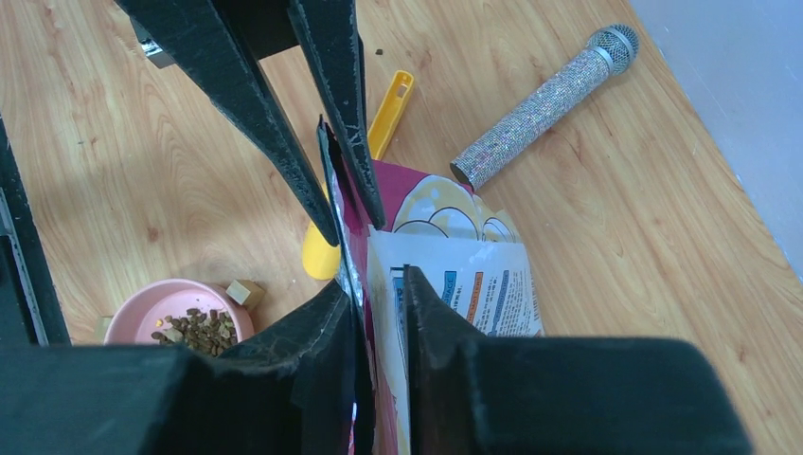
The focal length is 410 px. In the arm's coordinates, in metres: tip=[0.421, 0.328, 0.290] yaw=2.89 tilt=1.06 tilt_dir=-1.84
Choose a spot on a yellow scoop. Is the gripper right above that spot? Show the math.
Yellow scoop: pixel (319, 253)
Spot straight below the gripper: (381, 274)
Error right in the picture: about -0.071 m
Error up in the picture: about 0.039 m
Picture right, in the arm's axes = (cos(yaw), sin(yaw)) = (cos(2.89), sin(2.89)) = (-0.969, 0.249)
Picture up, in the arm's axes = (-sin(yaw), cos(yaw)) = (-0.249, -0.969)
Move = error right * picture right + error up * picture up = -0.071 * (-0.969, 0.249) + 0.039 * (-0.249, -0.969) = (0.059, -0.055) m
New position = tip + move = (0.421, 0.328) + (0.059, -0.055) = (0.480, 0.273) m
Distance to move = sqrt(0.059^2 + (-0.055)^2) = 0.081 m
Lined up (within 0.02 m)? 0.081 >= 0.02, so no
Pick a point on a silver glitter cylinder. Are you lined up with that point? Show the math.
Silver glitter cylinder: pixel (603, 61)
Spot straight below the gripper: (381, 274)
Error right in the picture: about 0.216 m
Error up in the picture: about 0.225 m
Picture right, in the arm's axes = (cos(yaw), sin(yaw)) = (cos(2.89), sin(2.89)) = (-0.969, 0.249)
Picture up, in the arm's axes = (-sin(yaw), cos(yaw)) = (-0.249, -0.969)
Move = error right * picture right + error up * picture up = 0.216 * (-0.969, 0.249) + 0.225 * (-0.249, -0.969) = (-0.265, -0.164) m
New position = tip + move = (0.421, 0.328) + (-0.265, -0.164) = (0.156, 0.164) m
Distance to move = sqrt((-0.265)^2 + (-0.164)^2) = 0.312 m
Lined up (within 0.02 m)? 0.312 >= 0.02, so no
